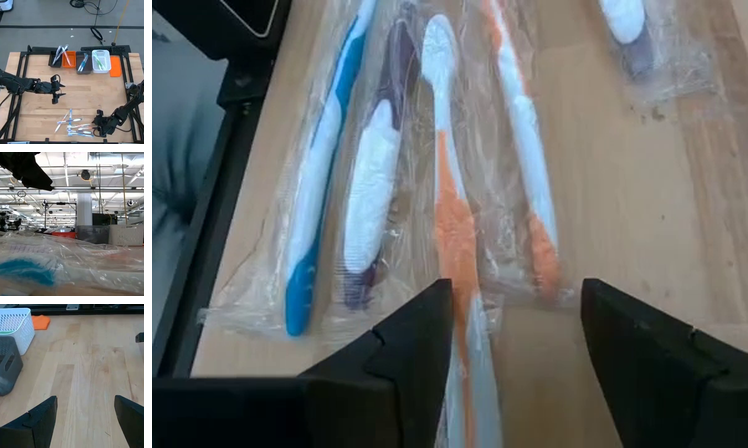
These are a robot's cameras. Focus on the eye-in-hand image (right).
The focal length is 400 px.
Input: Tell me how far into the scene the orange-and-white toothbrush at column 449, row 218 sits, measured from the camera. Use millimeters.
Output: 126 mm, roughly.
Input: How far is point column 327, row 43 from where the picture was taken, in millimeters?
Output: 174 mm, roughly.
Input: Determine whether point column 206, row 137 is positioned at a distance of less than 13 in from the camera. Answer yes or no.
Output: no
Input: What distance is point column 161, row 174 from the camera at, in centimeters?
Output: 52.0 cm or so.
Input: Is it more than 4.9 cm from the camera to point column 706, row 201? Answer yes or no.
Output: yes
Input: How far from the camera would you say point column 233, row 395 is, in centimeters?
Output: Depth: 3.6 cm.
